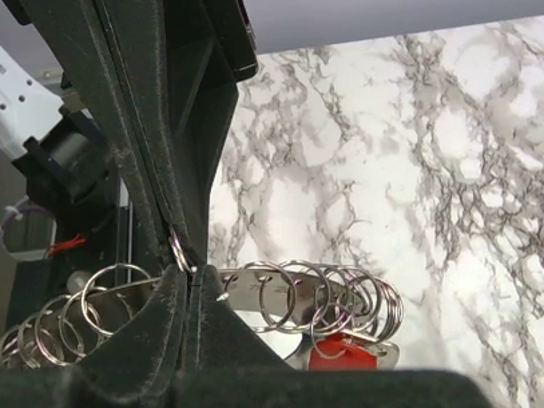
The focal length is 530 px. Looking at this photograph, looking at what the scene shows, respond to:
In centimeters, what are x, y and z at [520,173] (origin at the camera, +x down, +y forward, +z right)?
(-3.4, 60.8, 27.2)

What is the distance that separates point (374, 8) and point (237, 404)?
0.80 m

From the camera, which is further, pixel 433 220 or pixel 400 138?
pixel 400 138

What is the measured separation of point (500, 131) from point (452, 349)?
11.18 inches

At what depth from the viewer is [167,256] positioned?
147mm

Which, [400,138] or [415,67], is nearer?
[400,138]

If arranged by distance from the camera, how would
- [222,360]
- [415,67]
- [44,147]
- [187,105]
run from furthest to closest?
[415,67]
[44,147]
[187,105]
[222,360]

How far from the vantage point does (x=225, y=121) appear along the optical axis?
18.9 cm

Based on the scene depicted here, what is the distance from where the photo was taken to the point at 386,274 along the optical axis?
1.766ft

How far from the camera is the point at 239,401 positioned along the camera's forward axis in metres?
0.03

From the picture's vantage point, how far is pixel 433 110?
0.67 meters

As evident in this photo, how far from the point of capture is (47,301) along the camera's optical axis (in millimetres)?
527

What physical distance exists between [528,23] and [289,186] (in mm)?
431

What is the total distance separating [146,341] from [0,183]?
0.63 meters

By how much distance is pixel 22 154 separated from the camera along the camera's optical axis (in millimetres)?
458

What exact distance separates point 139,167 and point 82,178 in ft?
1.22

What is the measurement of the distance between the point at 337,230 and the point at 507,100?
0.28 meters

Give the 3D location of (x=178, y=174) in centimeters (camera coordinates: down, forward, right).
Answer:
(-0.8, 14.7, -2.7)

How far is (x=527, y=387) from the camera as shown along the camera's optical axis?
471 millimetres

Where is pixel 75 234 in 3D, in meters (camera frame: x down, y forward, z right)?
(0.034, 0.566, -0.219)

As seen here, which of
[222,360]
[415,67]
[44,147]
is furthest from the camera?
[415,67]

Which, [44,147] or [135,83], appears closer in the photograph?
[135,83]

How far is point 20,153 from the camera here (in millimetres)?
459
